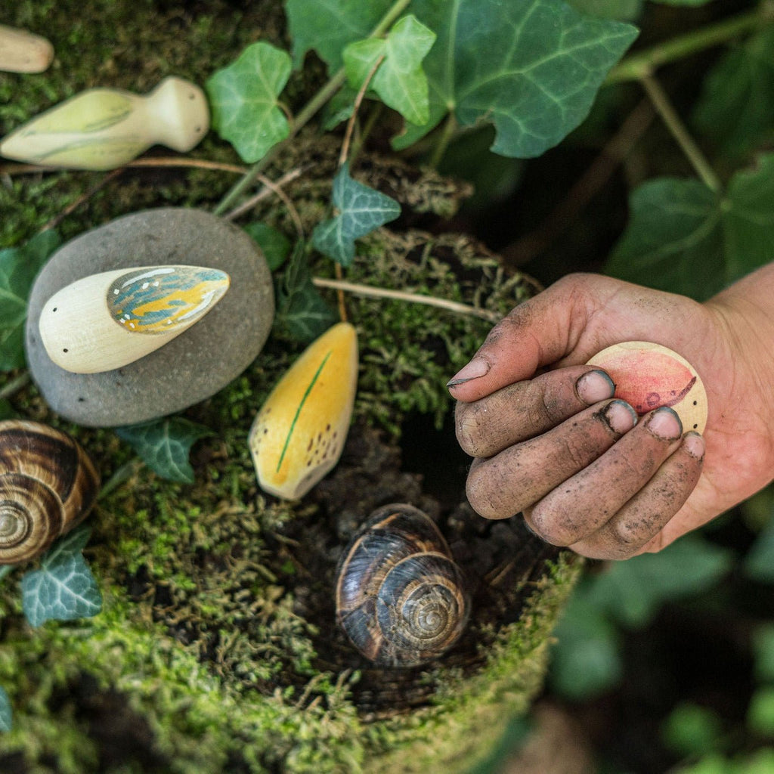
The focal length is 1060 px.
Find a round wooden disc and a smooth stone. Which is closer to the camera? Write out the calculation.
Round wooden disc: pixel (654, 380), depth ≈ 23.9 cm
Smooth stone: pixel (179, 356), depth ≈ 26.6 cm
Depths: 23.9 < 26.6
Closer: round wooden disc
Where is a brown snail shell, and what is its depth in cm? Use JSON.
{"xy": [400, 589], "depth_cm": 25.9}
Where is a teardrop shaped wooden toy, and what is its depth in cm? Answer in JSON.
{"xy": [126, 314], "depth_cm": 25.2}
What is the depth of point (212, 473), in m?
0.291
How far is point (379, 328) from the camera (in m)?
0.297
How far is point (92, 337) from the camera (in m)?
0.252
